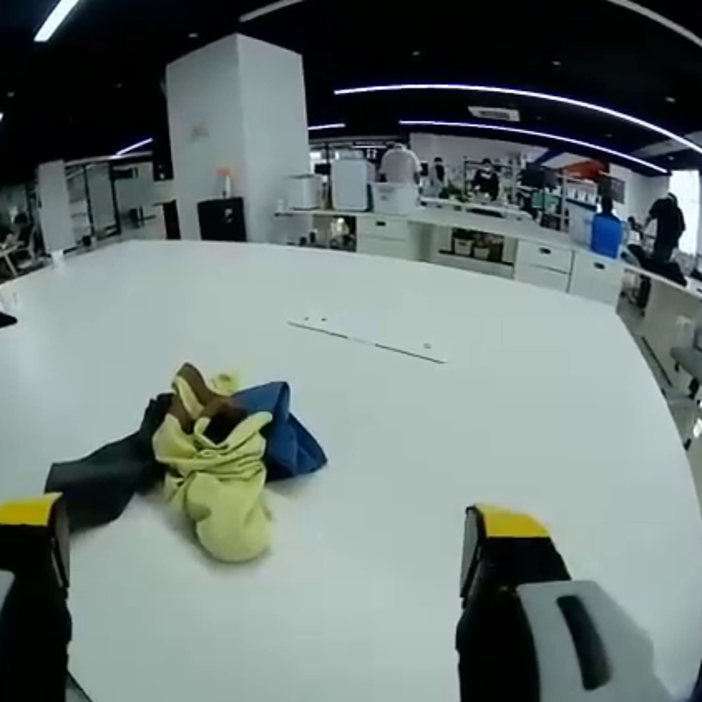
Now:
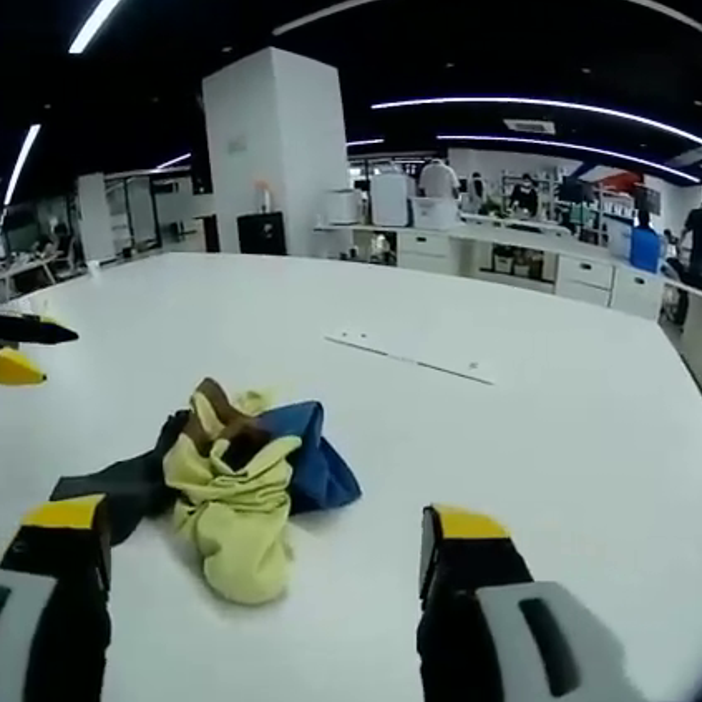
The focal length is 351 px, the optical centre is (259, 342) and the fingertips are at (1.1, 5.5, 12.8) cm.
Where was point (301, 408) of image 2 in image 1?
[270, 388]
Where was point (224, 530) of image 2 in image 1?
[212, 496]
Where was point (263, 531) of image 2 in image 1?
[243, 497]
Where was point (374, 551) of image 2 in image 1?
[343, 512]
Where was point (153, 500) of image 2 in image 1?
[143, 476]
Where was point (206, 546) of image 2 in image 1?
[196, 512]
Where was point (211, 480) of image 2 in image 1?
[196, 453]
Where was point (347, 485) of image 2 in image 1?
[314, 453]
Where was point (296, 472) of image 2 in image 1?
[269, 443]
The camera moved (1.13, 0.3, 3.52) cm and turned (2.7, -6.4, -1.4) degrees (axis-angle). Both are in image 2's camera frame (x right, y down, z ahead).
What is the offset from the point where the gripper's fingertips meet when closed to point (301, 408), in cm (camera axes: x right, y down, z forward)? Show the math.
Same point in image 1: (270, 388)
Lens distortion: small
Without the rotation = (270, 388) rotated by (-2.7, 6.4, 1.4) degrees = (308, 406)
Disparity in x = 308 - 301 = 7 px, too small to triangulate
Depth ≈ 33.2 cm
Right of the camera ≈ 4.1 cm
Down from the camera ≈ 6.4 cm
Offset = (right, down, depth) - fingertips = (4.1, 6.4, 33.2) - (1.1, 5.5, 12.8) = (3.0, 0.9, 20.4) cm
Between the fingers? no
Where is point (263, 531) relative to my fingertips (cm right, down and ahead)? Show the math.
Same point in image 1: (243, 497)
Lens distortion: large, but it has little effect on this depth
Without the rotation = (243, 497) rotated by (-2.7, 6.4, 1.4) degrees = (278, 517)
Disparity in x = 278 - 263 = 15 px
Pixels from centre = 278 - 259 = 19 px
Depth = (focal length × move right - pixels from centre × move ahead) / disparity = (351 × 1.13 - 19 × 3.52) / 15 = (396.63 - 66.88) / 15 = 329.75 / 15 = 22.0 cm
Right of the camera ≈ 0.2 cm
Down from the camera ≈ 13.2 cm
Offset = (right, down, depth) - fingertips = (0.2, 13.2, 22.0) - (1.1, 5.5, 12.8) = (-0.9, 7.7, 9.2) cm
Between the fingers? no
